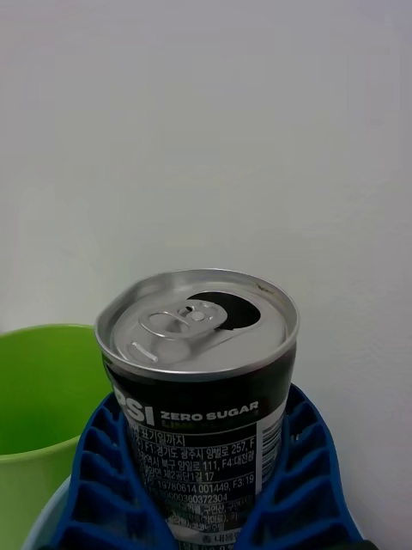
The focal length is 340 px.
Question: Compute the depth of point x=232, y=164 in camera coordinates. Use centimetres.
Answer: Around 25.5 centimetres.

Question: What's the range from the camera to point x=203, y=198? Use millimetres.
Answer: About 276 millimetres from the camera.

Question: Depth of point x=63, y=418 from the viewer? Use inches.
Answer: It's about 14.7 inches away.

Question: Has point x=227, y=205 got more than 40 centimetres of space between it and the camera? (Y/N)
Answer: N

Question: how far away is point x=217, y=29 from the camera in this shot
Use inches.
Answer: Roughly 9.2 inches.

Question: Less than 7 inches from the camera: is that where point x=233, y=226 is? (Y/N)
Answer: N

